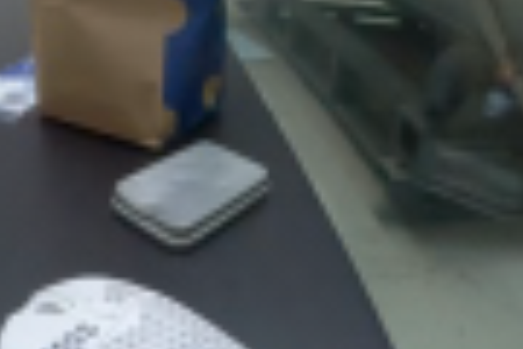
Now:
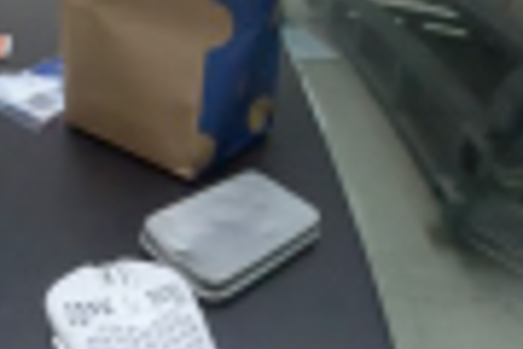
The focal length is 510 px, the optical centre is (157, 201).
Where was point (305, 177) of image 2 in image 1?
[253, 144]
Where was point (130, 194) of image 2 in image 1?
[103, 167]
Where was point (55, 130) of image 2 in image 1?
[30, 122]
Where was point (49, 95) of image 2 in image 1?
[20, 93]
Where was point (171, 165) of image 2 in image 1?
[138, 138]
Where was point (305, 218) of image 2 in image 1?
[254, 174]
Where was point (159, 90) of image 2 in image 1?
[127, 73]
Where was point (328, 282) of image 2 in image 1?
[289, 219]
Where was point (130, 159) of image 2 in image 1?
[103, 140]
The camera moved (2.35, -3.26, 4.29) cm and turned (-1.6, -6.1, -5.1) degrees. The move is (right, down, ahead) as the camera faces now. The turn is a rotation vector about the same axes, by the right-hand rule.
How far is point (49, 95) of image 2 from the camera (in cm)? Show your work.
Match in image 1: (20, 93)
Lens distortion: too large to triangulate
Depth ≈ 43.1 cm
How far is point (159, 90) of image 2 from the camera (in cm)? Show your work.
Match in image 1: (127, 73)
Lens distortion: small
Without the rotation = (127, 73) rotated by (1.6, 6.1, 5.1) degrees = (193, 58)
Shift in x = 193 − 159 = 34 px
Pixels from centre = 193 − 157 = 36 px
Depth = (focal length × move right − pixels from centre × move ahead) ÷ shift = (510 × 2.35 − 36 × 4.29) ÷ 34 = (1198.5 − 154.44) ÷ 34 = 1044.06 ÷ 34 = 30.7 cm
